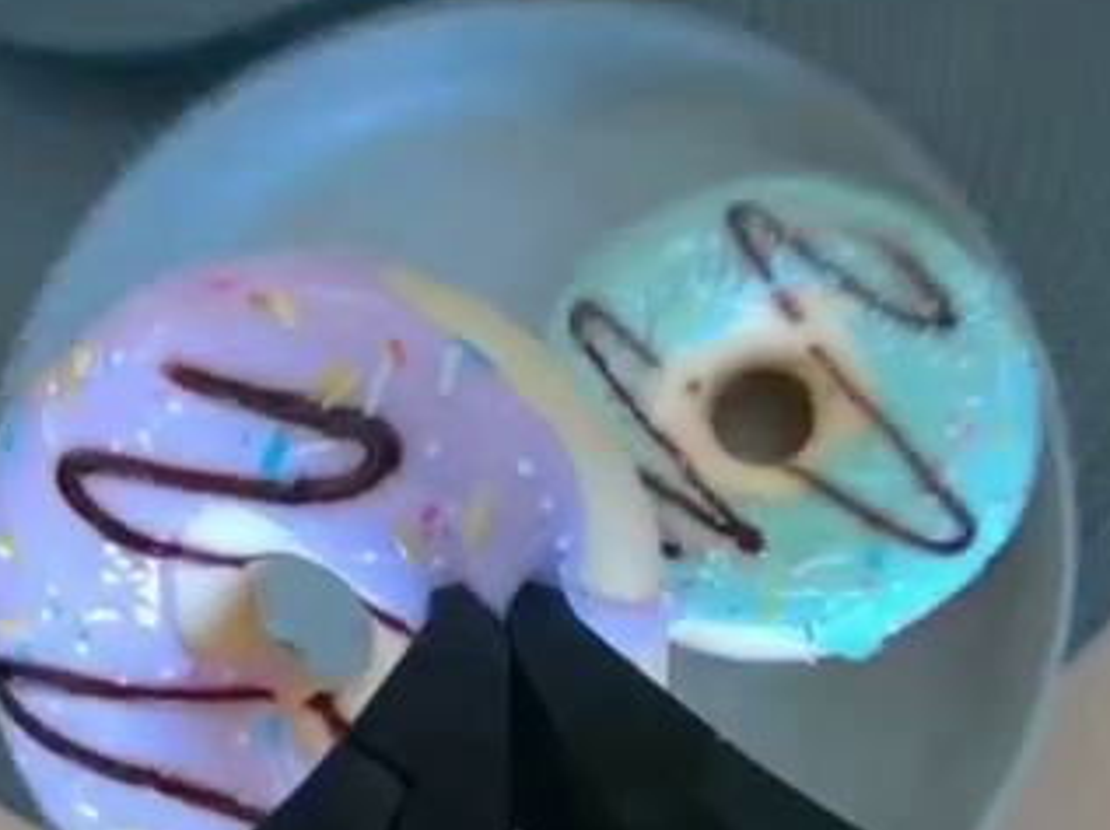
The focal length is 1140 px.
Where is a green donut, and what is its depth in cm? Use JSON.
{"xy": [796, 411], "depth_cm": 19.5}
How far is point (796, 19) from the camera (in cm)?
23.3
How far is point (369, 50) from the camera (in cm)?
22.7
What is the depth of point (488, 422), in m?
0.120
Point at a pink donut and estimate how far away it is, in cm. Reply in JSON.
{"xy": [218, 569], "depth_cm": 12.5}
